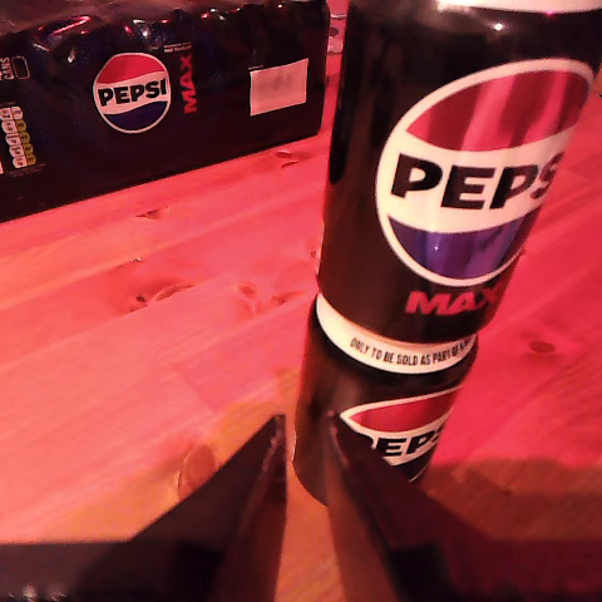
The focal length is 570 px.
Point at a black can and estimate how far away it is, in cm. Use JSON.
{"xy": [462, 93], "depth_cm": 12.5}
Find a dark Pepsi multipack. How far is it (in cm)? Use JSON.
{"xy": [19, 107], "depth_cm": 37.2}
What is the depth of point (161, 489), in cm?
26.6
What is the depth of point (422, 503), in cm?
9.0
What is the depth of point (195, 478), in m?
0.271
